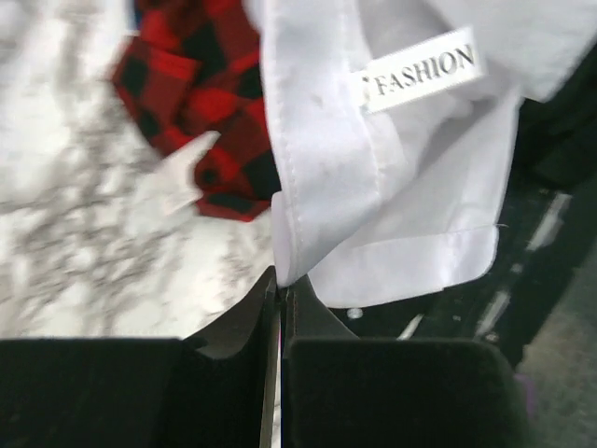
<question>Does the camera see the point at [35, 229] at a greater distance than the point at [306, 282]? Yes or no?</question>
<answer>yes</answer>
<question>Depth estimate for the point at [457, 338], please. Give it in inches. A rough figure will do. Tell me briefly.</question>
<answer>Roughly 16 in from the viewpoint.</answer>
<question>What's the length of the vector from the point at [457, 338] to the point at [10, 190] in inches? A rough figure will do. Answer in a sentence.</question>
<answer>That's roughly 20 in.</answer>
